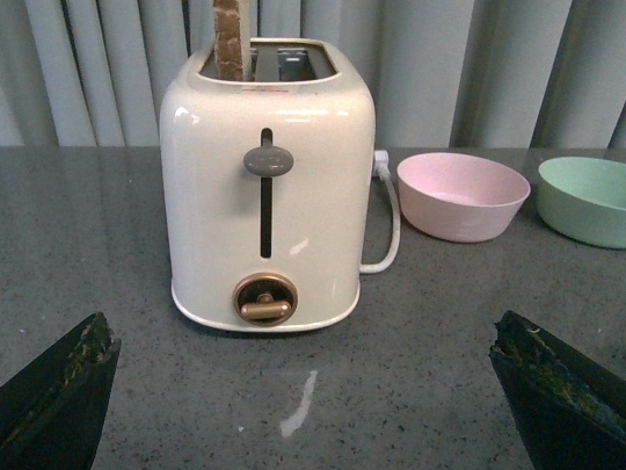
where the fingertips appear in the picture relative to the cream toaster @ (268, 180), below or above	below
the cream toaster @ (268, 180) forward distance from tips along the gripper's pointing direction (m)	0.134
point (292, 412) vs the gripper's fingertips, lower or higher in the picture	lower
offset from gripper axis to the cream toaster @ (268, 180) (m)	0.002 to the left, 0.029 down
